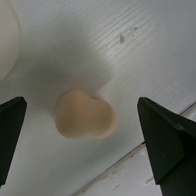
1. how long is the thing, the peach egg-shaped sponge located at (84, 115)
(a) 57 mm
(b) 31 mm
a
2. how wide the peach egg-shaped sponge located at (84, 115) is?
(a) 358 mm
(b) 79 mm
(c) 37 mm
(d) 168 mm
c
